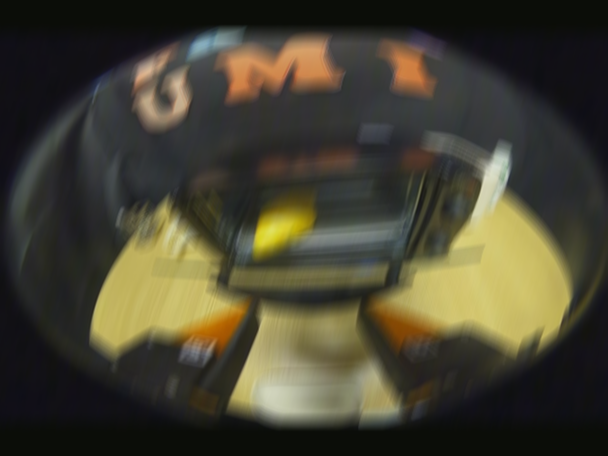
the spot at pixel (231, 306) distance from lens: 12 in
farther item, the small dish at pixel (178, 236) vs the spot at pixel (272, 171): the small dish at pixel (178, 236)
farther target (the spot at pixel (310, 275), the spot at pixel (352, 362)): the spot at pixel (310, 275)
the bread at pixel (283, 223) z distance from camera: 11 in
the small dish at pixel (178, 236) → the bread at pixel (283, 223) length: 15 in
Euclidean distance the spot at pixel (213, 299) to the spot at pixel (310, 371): 8 in
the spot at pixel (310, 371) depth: 8 in
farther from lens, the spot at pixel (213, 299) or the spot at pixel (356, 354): the spot at pixel (213, 299)
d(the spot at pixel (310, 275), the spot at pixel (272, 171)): 8 in
